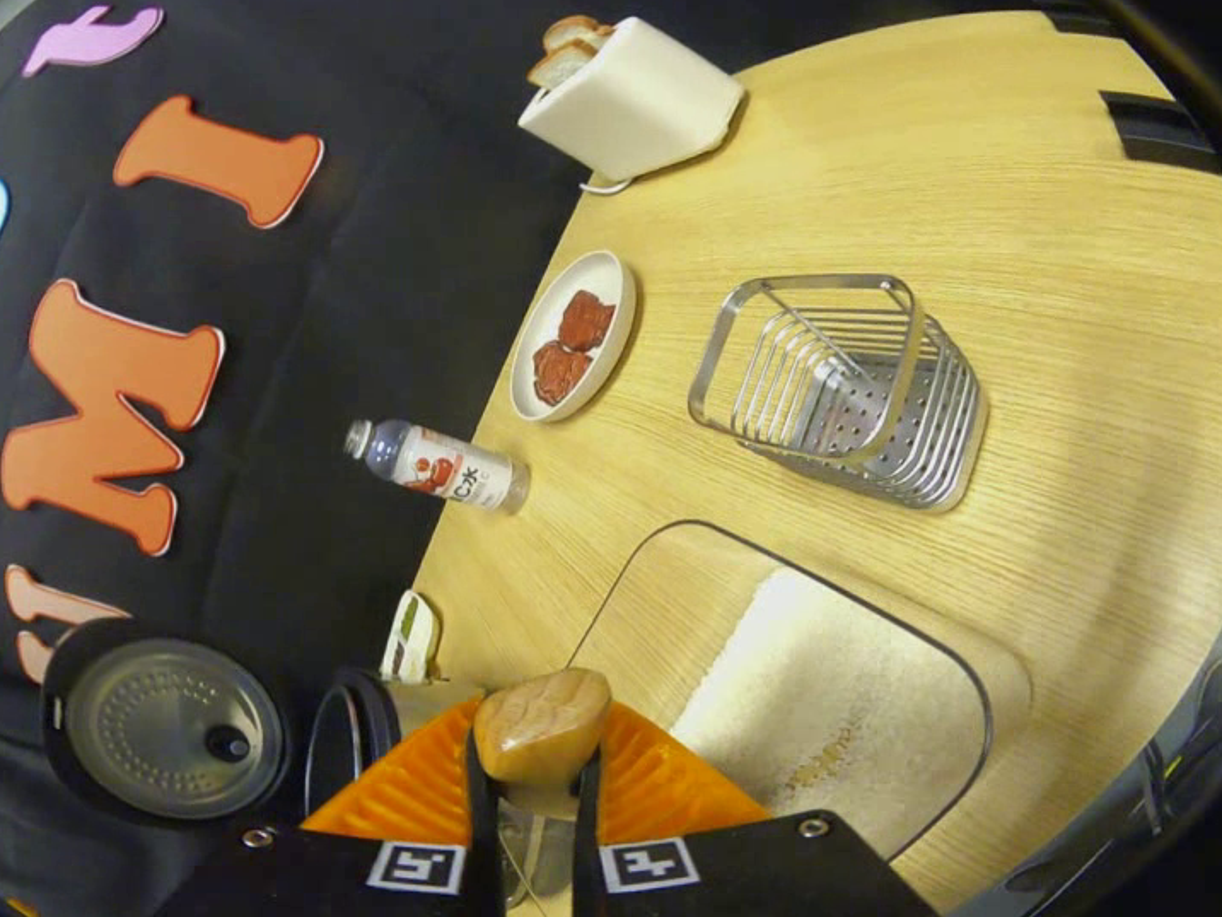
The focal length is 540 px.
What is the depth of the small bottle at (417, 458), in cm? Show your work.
Actual span: about 18.9 cm
Edge pixels: (349, 434), (524, 496)
Apparent span = sqrt((524 - 349)^2 + (496 - 434)^2) = 186 px
Distance from the camera = focal length * actual span / apparent span = 540 * 18.9 / 186 = 54.9 cm
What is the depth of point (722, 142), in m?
0.432
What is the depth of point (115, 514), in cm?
60.6
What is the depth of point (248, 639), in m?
0.755
